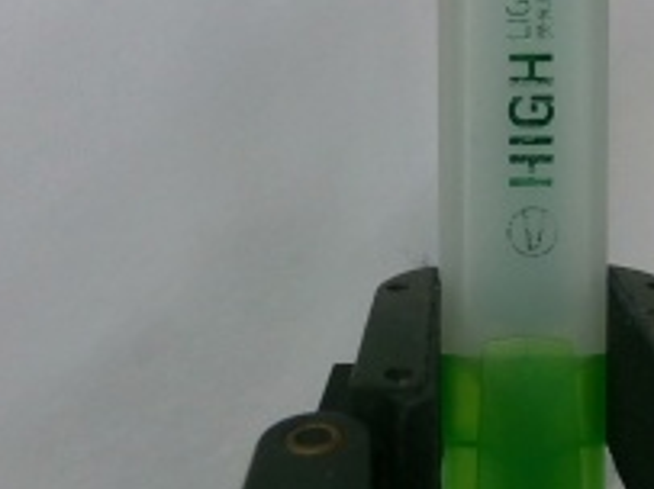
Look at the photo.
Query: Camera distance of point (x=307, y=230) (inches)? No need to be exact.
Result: 7 in
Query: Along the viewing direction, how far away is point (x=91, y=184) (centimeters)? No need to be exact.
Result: 18 cm
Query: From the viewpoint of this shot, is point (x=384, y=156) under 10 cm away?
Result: Nope
